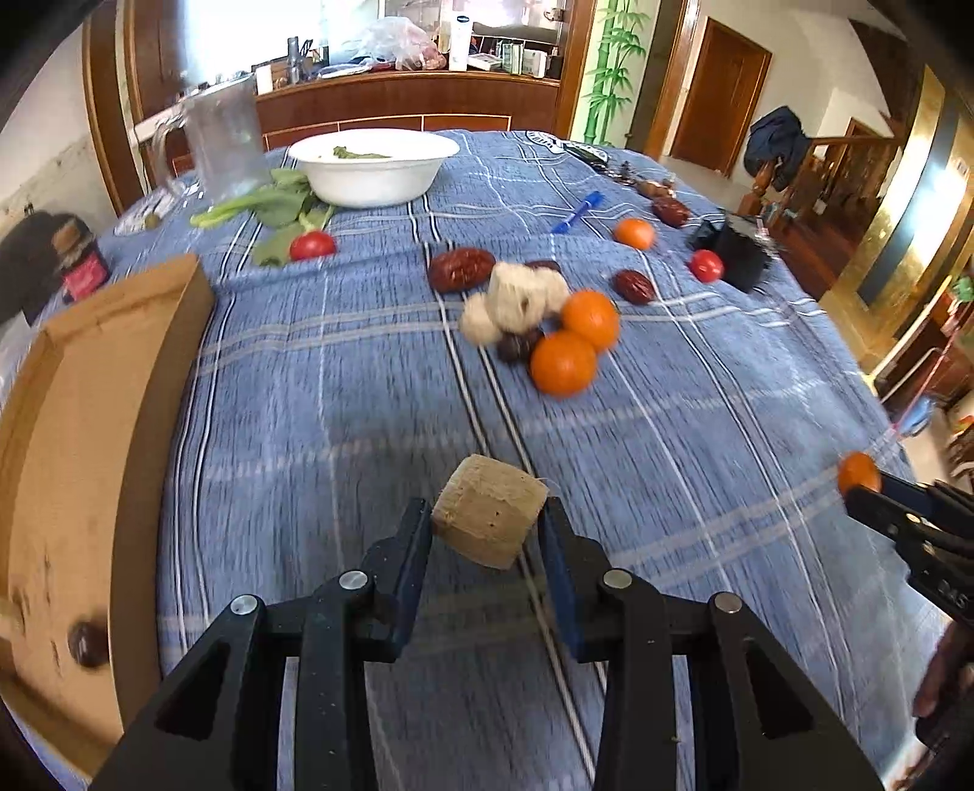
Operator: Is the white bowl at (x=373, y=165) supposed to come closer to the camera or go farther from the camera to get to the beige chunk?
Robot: closer
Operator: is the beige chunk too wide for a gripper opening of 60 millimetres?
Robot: no
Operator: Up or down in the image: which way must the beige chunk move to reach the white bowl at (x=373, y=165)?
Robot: up
